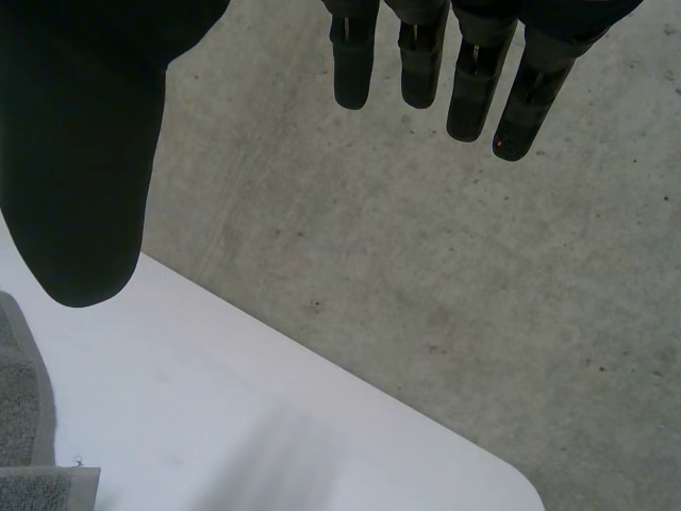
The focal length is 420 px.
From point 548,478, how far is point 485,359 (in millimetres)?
223

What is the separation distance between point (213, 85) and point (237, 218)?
0.721 feet

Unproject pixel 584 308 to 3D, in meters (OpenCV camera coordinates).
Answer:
(0.369, 0.083, 0.619)

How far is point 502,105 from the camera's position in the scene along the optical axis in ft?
1.97

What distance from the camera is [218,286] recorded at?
73.4 centimetres

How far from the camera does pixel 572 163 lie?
594 millimetres

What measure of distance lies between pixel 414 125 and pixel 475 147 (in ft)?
0.31

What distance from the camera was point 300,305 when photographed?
0.71m

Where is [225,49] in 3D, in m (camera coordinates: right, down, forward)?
(-0.179, -0.325, 0.669)

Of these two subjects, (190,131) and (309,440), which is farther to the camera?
(190,131)

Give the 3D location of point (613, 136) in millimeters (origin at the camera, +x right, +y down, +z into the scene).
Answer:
(386, -161, 580)

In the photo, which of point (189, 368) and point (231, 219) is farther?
point (231, 219)

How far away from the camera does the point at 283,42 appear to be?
64.9 centimetres

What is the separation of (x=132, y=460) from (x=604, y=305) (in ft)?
2.08

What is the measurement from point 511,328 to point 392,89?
0.41m

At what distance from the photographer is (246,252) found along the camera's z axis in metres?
0.71

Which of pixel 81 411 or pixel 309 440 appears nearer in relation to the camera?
pixel 81 411

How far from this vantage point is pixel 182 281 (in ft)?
2.37

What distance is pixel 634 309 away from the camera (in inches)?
23.83

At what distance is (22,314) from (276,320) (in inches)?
14.21

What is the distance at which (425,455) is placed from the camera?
0.58 meters

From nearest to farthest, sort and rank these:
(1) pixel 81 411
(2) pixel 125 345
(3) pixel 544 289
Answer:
(1) pixel 81 411 < (2) pixel 125 345 < (3) pixel 544 289

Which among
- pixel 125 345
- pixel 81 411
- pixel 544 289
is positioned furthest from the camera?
pixel 544 289
